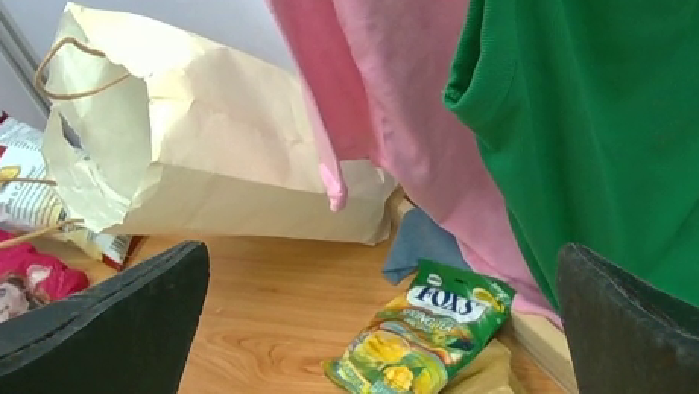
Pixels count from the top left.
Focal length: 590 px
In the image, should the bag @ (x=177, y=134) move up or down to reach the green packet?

Down.

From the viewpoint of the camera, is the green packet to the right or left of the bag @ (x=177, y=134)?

Right.

